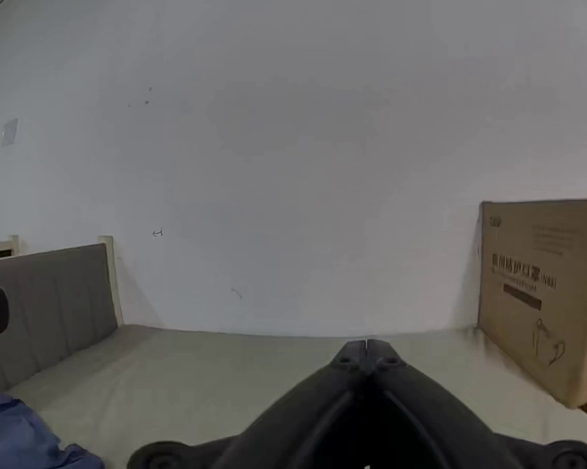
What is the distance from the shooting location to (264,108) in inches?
40.78

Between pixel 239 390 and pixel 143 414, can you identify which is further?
pixel 239 390

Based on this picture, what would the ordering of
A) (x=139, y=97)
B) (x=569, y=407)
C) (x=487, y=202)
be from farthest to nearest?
1. (x=139, y=97)
2. (x=487, y=202)
3. (x=569, y=407)

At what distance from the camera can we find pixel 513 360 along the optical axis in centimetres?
67.1

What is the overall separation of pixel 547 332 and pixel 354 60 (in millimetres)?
1101

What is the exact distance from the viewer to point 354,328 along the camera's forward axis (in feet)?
3.429

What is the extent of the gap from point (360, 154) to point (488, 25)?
839 mm

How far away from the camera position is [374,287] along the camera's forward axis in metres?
1.024

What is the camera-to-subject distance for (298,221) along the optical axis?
3.439 ft

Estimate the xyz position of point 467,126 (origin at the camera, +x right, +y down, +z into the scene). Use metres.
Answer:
(0.634, -0.409, 0.917)

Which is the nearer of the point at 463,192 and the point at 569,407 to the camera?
the point at 569,407

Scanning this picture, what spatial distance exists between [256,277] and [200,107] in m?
0.688

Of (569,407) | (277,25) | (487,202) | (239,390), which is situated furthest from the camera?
(277,25)

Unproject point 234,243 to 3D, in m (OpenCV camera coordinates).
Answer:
(-0.220, 0.035, 1.094)

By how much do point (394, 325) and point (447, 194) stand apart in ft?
1.723

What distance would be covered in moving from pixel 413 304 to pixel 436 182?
462 millimetres

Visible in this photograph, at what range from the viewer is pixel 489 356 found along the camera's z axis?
0.720 m

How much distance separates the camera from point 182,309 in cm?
115.5

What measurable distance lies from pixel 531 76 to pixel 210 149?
1.359 m

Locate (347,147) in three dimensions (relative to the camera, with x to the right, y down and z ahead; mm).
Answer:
(185, -309, 999)

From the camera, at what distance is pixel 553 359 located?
48.6cm

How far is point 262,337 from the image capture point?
3.534 feet
